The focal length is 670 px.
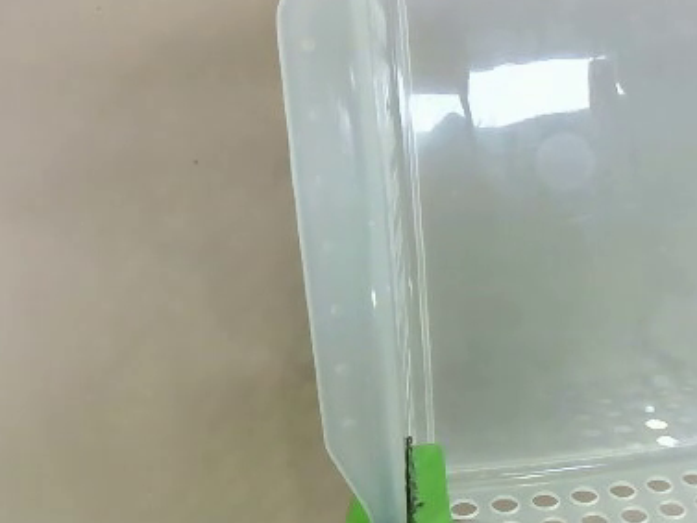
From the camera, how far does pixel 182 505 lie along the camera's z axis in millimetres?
209

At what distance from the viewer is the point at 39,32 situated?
0.564 feet

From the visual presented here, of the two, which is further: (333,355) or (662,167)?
(662,167)

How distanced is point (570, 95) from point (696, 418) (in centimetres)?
10.9

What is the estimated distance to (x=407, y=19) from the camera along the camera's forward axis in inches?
6.49

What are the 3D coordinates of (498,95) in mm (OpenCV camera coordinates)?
(39, -44, 169)

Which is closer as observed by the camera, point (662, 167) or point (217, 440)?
point (662, 167)

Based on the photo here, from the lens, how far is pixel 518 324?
185 millimetres

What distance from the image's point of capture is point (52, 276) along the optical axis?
0.191 metres

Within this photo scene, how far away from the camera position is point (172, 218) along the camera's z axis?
0.602 feet

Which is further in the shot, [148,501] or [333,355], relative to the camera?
[148,501]

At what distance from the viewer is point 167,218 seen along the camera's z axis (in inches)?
7.23

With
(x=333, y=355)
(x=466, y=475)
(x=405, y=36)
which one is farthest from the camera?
(x=466, y=475)

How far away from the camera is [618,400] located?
0.620 ft

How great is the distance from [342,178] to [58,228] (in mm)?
125

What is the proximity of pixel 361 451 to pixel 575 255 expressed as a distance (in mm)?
102

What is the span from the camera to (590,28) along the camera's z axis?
0.531ft

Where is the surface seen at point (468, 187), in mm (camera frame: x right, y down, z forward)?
(32, -20, 176)

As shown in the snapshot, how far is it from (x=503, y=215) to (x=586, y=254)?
27mm

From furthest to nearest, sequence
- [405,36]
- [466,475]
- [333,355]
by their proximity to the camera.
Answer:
[466,475] → [405,36] → [333,355]

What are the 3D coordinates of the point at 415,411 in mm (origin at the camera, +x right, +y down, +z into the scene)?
(19, 44, 193)

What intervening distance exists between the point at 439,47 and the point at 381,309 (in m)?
0.092

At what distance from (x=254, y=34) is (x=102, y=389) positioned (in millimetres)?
117
